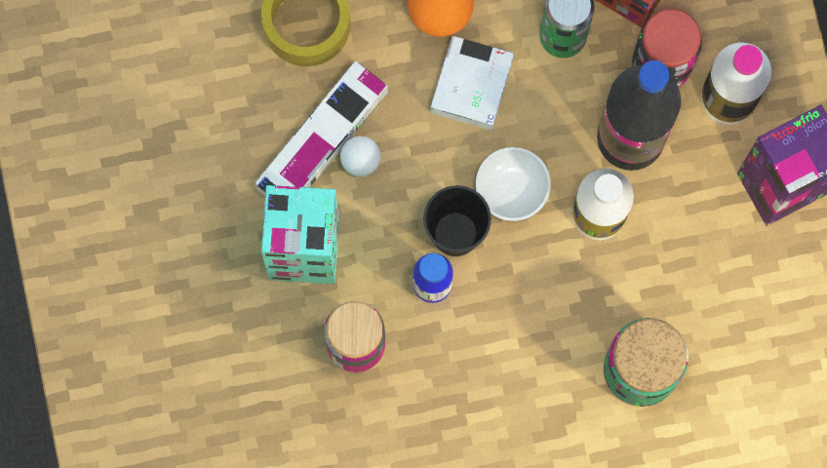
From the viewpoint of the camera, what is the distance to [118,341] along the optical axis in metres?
3.174

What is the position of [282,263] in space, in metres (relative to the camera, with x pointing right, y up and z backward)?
(-0.139, -0.032, -3.071)

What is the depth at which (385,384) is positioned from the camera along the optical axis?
10.391 ft

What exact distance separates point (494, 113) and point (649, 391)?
36.6 centimetres

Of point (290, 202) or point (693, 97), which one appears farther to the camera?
point (693, 97)

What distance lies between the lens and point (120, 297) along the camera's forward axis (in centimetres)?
318.3

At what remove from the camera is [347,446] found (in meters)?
3.155

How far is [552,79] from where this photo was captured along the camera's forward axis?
3228mm

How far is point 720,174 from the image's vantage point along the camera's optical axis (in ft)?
10.532

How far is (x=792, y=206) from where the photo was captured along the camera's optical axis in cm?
313.8

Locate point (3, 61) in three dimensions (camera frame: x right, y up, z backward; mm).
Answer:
(-458, 192, -3229)

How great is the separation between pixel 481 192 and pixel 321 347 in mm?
245

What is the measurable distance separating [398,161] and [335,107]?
0.094 metres

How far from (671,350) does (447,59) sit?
420 mm

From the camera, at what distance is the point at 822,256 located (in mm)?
3194
